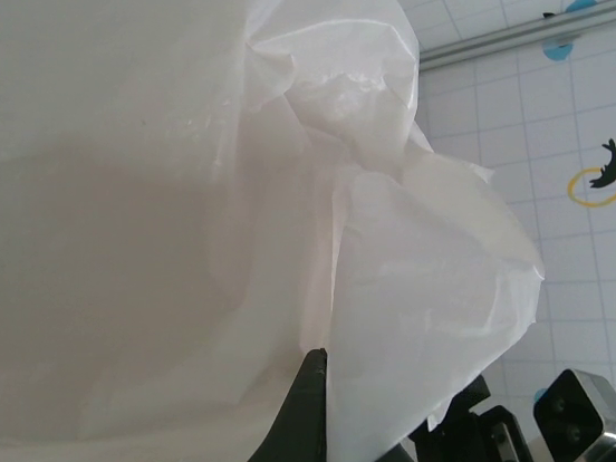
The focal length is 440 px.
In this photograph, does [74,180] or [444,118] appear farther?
[444,118]

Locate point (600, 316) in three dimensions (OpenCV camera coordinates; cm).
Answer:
(48.4, 14.1, 70.2)

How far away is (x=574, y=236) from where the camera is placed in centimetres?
72.5

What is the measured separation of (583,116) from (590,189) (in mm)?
127

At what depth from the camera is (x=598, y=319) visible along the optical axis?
704mm

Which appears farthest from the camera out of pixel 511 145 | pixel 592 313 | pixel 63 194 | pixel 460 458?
pixel 511 145

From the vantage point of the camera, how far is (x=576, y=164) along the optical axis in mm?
727

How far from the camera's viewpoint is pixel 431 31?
0.769m

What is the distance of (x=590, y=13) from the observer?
2.296ft

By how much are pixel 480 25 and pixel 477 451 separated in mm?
723

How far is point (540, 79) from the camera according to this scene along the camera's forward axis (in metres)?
0.759

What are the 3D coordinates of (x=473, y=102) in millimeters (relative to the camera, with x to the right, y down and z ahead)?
(316, -246, 814)

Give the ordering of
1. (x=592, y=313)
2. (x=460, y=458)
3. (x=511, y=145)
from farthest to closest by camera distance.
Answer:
(x=511, y=145) → (x=592, y=313) → (x=460, y=458)

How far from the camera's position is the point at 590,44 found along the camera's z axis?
721 millimetres

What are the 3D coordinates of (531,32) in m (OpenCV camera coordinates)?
(0.396, -0.350, 0.745)

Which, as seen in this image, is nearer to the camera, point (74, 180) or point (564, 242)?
point (74, 180)

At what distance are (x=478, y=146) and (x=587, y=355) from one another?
405 mm

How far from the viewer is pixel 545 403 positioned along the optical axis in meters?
0.247

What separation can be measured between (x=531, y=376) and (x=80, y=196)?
0.774m

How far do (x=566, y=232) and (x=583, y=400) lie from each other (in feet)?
1.956

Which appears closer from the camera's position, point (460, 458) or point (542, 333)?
point (460, 458)

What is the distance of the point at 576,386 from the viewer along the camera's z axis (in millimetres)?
228
